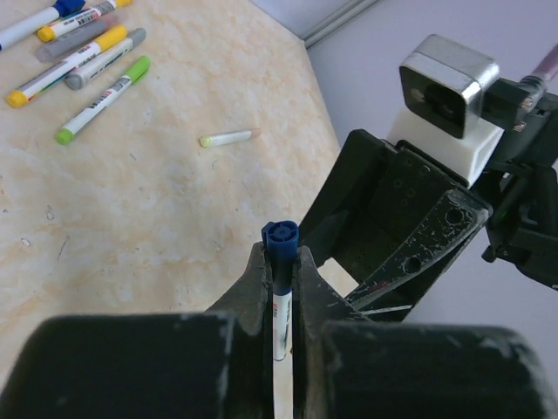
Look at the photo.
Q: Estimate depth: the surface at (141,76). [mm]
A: 339 millimetres
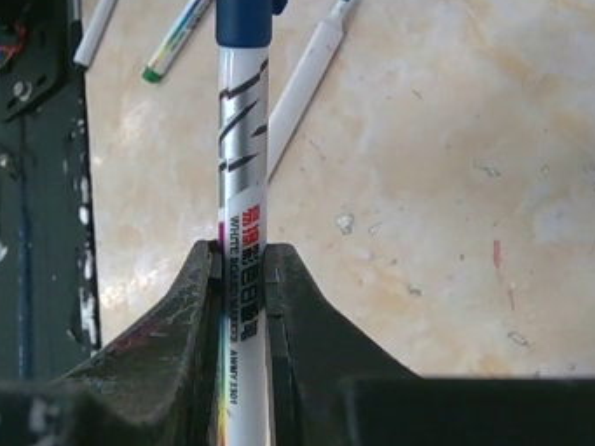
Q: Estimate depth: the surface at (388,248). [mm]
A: 278 millimetres
